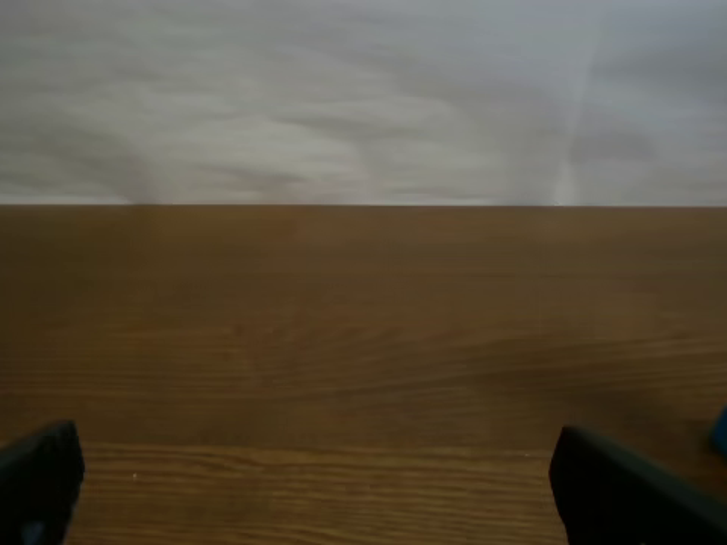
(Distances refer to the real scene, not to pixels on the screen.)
Length of the straight line joining the spot at pixel (102,374) and the spot at pixel (8,249)?
~28.0 centimetres

Length of the straight line joining the spot at pixel (105,24) and the spot at pixel (212,156)?
~18.0 centimetres

Length of the straight line joining the spot at pixel (709,456) and the spot at pixel (232,329)?
~33.6 centimetres

camera to the spot at pixel (497,383) distance pls
It's 36.6 centimetres away.

Report the depth value at the spot at pixel (232,329).
It's roughly 40.5 centimetres from the lens.

is the spot at pixel (102,374) more distant from the lens than the spot at pixel (212,156)
Return a boolean.
false

i need the depth for the spot at pixel (105,24)
Close to 50.6 centimetres.

Could you estimate how far the spot at pixel (709,456) is from the camera?
32.0 centimetres, roughly.

